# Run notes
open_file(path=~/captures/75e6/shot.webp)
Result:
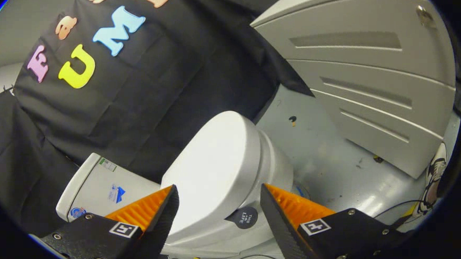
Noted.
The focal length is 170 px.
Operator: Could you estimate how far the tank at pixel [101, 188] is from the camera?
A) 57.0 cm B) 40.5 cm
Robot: B) 40.5 cm
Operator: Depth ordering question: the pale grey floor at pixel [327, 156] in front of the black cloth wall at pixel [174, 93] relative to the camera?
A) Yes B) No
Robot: A) Yes
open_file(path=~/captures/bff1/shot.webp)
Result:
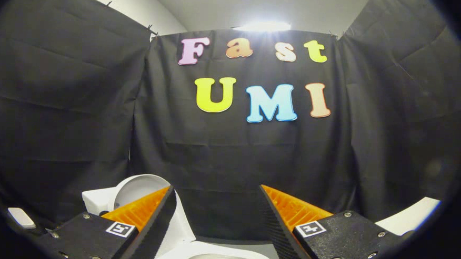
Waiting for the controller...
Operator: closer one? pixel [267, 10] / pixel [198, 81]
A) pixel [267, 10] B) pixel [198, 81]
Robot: B) pixel [198, 81]
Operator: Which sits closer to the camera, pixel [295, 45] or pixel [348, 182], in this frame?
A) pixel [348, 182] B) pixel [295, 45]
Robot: A) pixel [348, 182]
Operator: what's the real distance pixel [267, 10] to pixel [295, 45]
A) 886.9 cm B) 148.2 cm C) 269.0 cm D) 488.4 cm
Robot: B) 148.2 cm
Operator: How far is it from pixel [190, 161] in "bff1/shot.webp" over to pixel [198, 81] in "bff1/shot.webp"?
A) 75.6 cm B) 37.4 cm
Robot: A) 75.6 cm
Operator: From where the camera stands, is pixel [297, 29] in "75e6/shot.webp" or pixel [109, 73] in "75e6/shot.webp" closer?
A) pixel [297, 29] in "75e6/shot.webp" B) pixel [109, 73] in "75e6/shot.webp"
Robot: A) pixel [297, 29] in "75e6/shot.webp"
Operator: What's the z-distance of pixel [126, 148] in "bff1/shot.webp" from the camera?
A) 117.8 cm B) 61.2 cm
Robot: A) 117.8 cm
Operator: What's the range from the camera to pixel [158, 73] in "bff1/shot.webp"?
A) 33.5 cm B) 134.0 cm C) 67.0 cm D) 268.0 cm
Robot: B) 134.0 cm
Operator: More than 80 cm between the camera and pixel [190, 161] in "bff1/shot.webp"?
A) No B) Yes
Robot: B) Yes
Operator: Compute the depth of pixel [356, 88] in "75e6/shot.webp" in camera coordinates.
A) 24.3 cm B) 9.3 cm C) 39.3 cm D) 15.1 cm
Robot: A) 24.3 cm
